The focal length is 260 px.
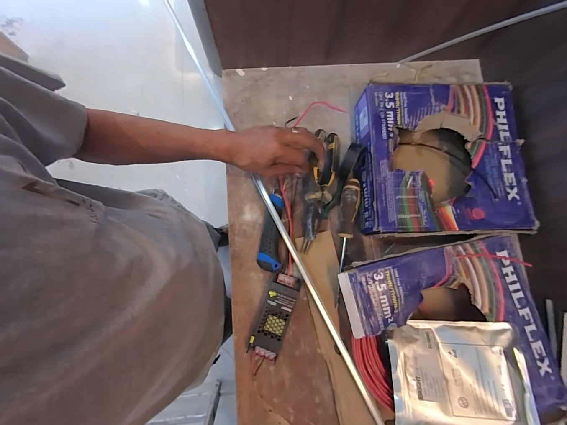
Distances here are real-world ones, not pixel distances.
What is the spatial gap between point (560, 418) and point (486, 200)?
331 millimetres

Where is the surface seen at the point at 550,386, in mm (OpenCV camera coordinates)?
(391, 255, 383)

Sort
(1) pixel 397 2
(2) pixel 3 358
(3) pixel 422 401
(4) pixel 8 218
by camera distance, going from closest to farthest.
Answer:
(2) pixel 3 358 < (4) pixel 8 218 < (3) pixel 422 401 < (1) pixel 397 2

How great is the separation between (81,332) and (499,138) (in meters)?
0.634

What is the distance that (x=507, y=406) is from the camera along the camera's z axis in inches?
14.22

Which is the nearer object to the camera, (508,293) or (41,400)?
(41,400)

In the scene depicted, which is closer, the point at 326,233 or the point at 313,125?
the point at 326,233

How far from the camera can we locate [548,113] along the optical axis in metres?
0.439

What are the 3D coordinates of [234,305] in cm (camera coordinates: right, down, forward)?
(-8.5, 16.2, 45.6)

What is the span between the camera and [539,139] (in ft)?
1.441

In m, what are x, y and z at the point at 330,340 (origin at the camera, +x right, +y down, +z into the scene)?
(0.081, 0.220, 0.449)

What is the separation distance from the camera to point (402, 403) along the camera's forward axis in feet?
1.241

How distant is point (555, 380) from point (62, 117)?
0.758 metres

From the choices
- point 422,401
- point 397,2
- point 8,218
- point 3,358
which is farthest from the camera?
point 397,2

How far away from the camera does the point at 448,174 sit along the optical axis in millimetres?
501

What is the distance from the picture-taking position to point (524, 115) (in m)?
0.473

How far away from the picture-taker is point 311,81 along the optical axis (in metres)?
0.536

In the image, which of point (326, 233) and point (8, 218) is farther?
point (326, 233)

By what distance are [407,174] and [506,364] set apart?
1.014ft

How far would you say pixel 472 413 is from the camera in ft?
1.196

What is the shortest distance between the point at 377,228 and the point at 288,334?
234 mm

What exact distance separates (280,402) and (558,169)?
590mm

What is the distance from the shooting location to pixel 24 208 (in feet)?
0.646
